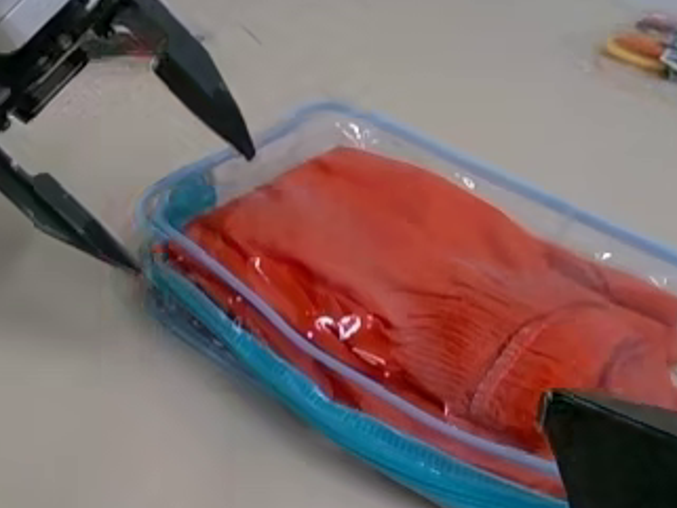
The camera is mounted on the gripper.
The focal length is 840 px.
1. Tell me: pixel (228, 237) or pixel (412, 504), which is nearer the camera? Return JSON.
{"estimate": "pixel (412, 504)"}
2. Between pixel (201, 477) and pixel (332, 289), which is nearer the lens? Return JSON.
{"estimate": "pixel (201, 477)"}
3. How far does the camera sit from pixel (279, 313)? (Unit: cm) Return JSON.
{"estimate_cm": 30.4}
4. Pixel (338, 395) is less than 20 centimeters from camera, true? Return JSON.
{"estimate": false}
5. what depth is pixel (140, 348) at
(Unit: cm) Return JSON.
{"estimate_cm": 32.6}
